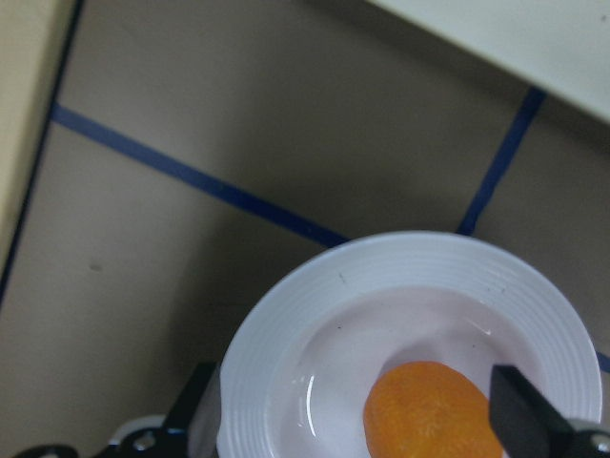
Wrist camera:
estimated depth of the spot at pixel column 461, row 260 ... 249 millimetres
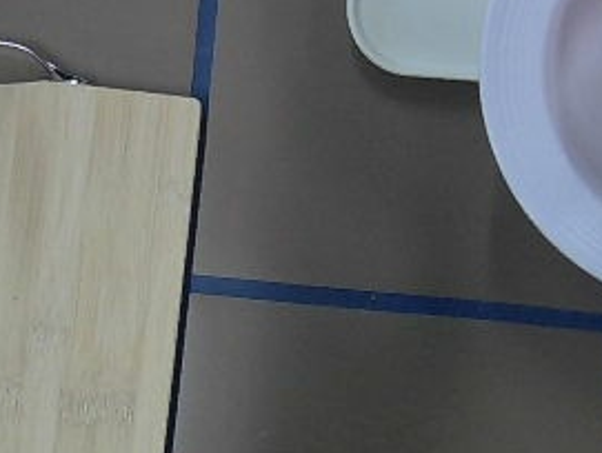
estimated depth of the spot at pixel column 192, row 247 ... 534 millimetres
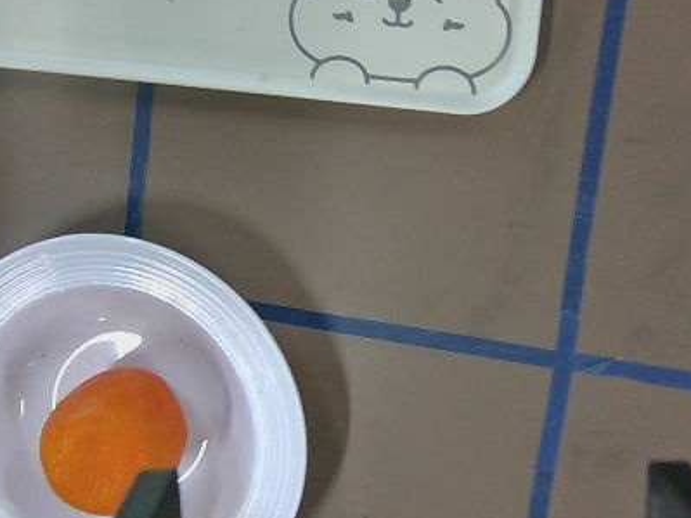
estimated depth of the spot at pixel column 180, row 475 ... 472 millimetres
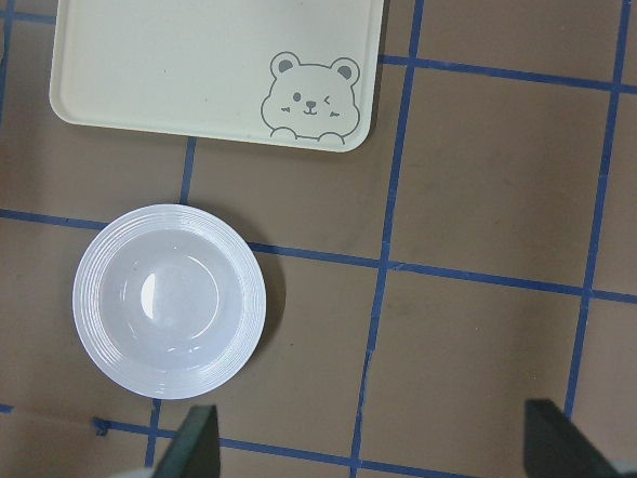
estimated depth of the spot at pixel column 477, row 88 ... 575 millimetres
